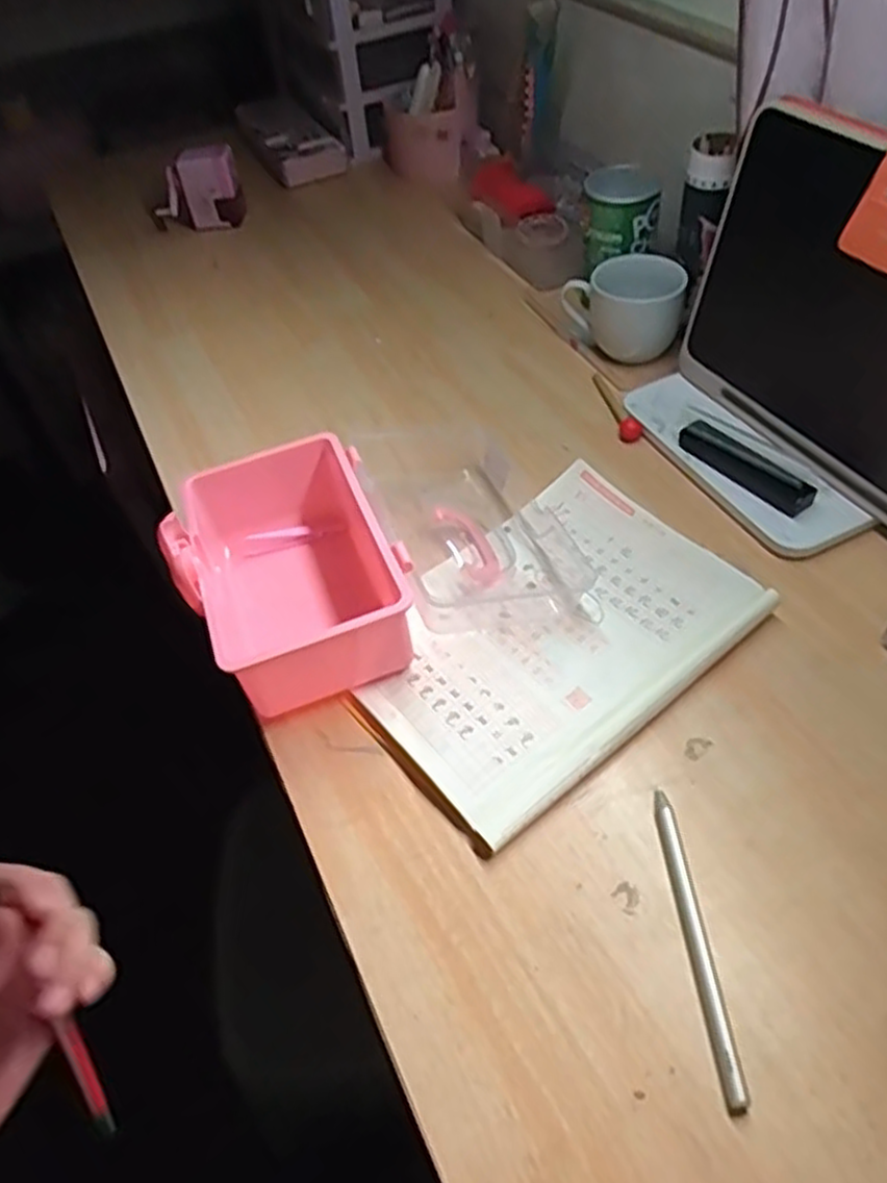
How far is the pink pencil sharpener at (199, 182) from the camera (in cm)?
97.2
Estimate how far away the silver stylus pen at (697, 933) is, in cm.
39.9
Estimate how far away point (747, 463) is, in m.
0.59
